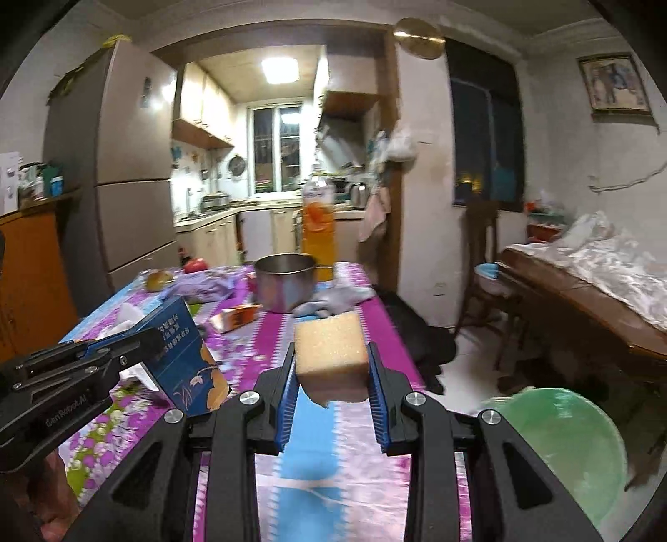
If I'm looking through this camera, how far away is pixel x=490, y=357?

I'd estimate 1.4m.

Find the distance between pixel x=270, y=274 and the camera.

The depth is 0.5m.

Distance from camera to pixel x=250, y=294: does it exceed 0.3m? Answer yes or no.

Yes

Depth estimate for pixel x=483, y=155, please.

1.4m from the camera.

